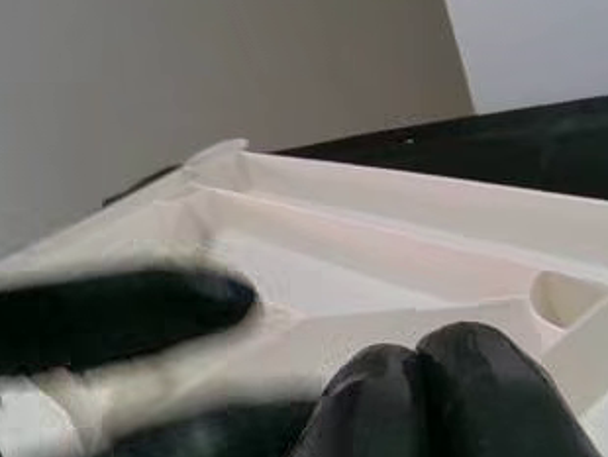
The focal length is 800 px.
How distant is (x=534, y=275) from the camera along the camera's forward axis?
11.20 inches

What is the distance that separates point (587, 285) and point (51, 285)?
6.79 inches

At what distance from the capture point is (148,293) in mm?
216

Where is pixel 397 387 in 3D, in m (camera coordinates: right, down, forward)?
(0.009, 0.016, 0.077)

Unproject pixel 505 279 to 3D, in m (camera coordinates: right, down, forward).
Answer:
(0.076, 0.019, 0.297)

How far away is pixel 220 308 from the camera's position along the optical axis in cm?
22.1

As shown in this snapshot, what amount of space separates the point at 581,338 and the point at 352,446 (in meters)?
0.194

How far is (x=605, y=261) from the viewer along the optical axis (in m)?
0.279

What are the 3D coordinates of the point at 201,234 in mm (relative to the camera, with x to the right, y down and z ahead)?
(-68, 5, 540)

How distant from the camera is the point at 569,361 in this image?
24.0 centimetres

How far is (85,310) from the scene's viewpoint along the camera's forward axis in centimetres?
20.9

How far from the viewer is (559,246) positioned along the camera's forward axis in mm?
293

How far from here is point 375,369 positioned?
8.1cm

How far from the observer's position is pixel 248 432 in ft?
0.496
